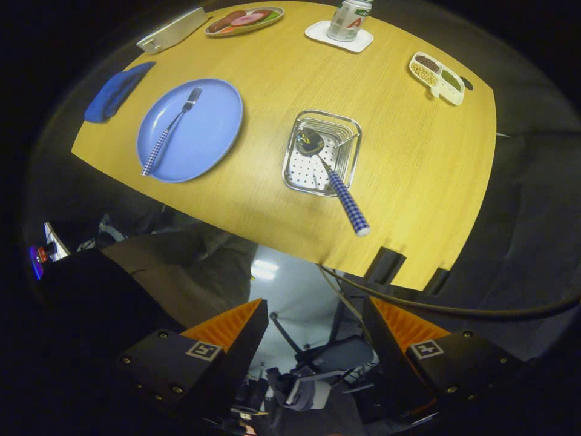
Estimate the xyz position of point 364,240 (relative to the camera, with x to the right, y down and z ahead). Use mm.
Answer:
(123, 42, 313)

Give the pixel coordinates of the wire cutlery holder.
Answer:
(305, 174)

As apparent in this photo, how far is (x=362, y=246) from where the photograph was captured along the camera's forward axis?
31.5 centimetres

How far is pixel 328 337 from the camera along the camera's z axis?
1.126 metres

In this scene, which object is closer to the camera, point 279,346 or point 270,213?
point 270,213

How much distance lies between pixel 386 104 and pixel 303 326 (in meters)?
1.323

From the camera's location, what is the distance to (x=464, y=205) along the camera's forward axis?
0.962 feet

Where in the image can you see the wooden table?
(410, 169)

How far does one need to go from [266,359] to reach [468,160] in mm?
1650

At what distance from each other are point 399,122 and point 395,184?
0.130 meters

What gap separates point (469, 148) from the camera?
0.866ft

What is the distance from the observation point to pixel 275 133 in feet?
0.916

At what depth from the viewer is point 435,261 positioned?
321mm

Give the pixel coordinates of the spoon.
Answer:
(332,178)

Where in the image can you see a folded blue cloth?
(116,92)

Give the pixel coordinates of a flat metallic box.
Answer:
(170, 30)

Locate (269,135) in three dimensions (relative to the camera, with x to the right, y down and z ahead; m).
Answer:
(-0.035, -0.143, 0.280)

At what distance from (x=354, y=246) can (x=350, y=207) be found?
0.550ft

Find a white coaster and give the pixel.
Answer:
(328, 35)

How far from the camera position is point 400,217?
304 mm

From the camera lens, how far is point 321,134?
0.888ft

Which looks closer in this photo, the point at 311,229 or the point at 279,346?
the point at 311,229

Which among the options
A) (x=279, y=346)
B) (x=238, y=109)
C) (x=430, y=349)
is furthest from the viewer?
(x=279, y=346)
